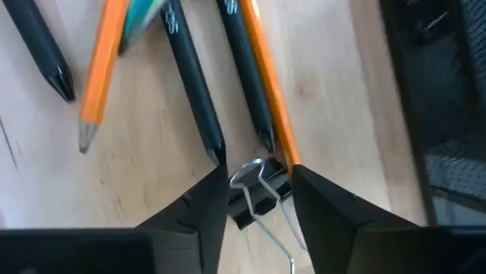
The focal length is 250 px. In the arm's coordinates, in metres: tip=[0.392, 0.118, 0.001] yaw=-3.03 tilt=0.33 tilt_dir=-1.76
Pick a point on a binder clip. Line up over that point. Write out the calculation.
Binder clip: pixel (257, 196)
Where the gripper would land: (261, 173)
Offset right in the picture ≈ -0.002 m
Offset up in the picture ≈ -0.012 m
Picture right, in the arm's axes = (cos(yaw), sin(yaw)) = (cos(-3.03), sin(-3.03)) = (-0.994, -0.111)
Picture up, in the arm's axes = (-sin(yaw), cos(yaw)) = (0.111, -0.994)
Move = offset right × picture right + offset up × picture up = -0.002 × (-0.994, -0.111) + (-0.012) × (0.111, -0.994) = (0.001, 0.012) m
New position = tip + move = (0.392, 0.118) + (0.001, 0.012) = (0.393, 0.130) m
Length of the move = √(0.001² + 0.012²) = 0.012 m
Lined up to begin with (within 0.02 m)? 0.012 < 0.02, so yes
